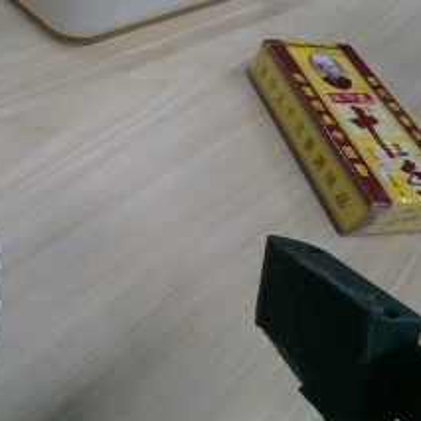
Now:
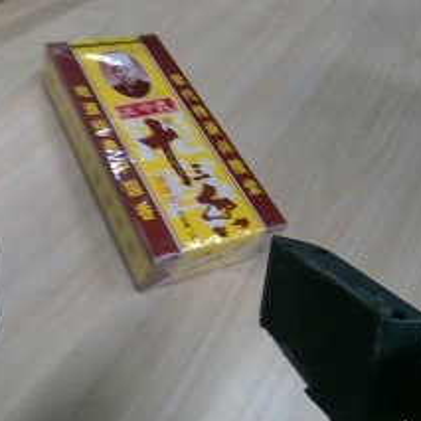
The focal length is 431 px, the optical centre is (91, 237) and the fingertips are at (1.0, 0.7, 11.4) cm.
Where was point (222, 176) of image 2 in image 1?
[418, 156]
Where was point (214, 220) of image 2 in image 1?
[417, 186]
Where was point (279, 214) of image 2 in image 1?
out of view
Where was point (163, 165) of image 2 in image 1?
[370, 140]
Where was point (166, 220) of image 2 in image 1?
[379, 178]
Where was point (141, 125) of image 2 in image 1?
[348, 109]
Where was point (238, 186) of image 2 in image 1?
out of view
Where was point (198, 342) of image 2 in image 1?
[390, 283]
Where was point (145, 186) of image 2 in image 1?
[358, 152]
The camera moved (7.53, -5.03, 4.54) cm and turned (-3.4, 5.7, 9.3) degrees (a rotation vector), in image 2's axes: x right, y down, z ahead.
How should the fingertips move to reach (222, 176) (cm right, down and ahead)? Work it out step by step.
Same point in image 1: (418, 156)
Lens distortion: small
Without the rotation = (418, 156) rotated by (3.4, -5.7, -9.3) degrees = (342, 89)
Parallax in x = 342 − 222 = 120 px
Pixels from centre = 342 − 91 = 251 px
Depth = (focal length × move right − pixels from centre × move ahead) / parallax = (431 × 7.53 − 251 × 4.54) / 120 = (3245.43 − 1139.54) / 120 = 2105.89 / 120 = 17.5 cm
Right of the camera = (x − centre x) × depth / focal length = (222 − 91) × 17.5 / 431 = 5.3 cm
Down from the camera = (y − centre y) × depth / focal length = (176 − 237) × 17.5 / 431 = -2.5 cm
From the fingertips = (right, down, depth) − fingertips = (5.3, -2.5, 17.5) − (1.0, 0.7, 11.4) = (4.3, -3.2, 6.1) cm
Is that point where the fingertips would close? no
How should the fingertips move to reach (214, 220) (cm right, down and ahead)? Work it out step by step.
Same point in image 1: (417, 186)
Lens distortion: small
Without the rotation = (417, 186) rotated by (3.4, -5.7, -9.3) degrees = (344, 118)
Parallax in x = 344 − 214 = 130 px
Pixels from centre = 344 − 91 = 253 px
Depth = (focal length × move right − pixels from centre × move ahead) / parallax = (431 × 7.53 − 253 × 4.54) / 130 = (3245.43 − 1148.62) / 130 = 2096.81 / 130 = 16.1 cm
Right of the camera = (x − centre x) × depth / focal length = (214 − 91) × 16.1 / 431 = 4.6 cm
Down from the camera = (y − centre y) × depth / focal length = (220 − 237) × 16.1 / 431 = -0.6 cm
From the fingertips = (right, down, depth) − fingertips = (4.6, -0.6, 16.1) − (1.0, 0.7, 11.4) = (3.6, -1.3, 4.7) cm
Is that point where the fingertips would close? no
